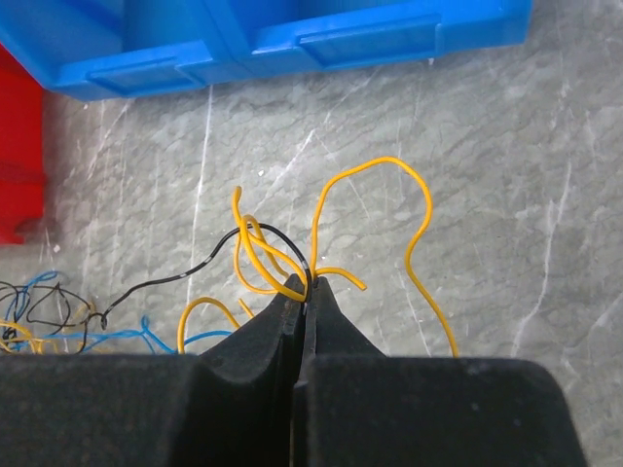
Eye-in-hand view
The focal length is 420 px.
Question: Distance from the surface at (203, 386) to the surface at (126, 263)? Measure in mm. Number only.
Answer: 324

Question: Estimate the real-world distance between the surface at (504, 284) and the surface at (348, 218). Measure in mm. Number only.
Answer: 99

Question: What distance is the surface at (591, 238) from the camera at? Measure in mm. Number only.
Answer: 215

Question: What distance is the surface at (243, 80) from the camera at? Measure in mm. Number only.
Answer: 270

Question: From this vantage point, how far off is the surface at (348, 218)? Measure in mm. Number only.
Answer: 266

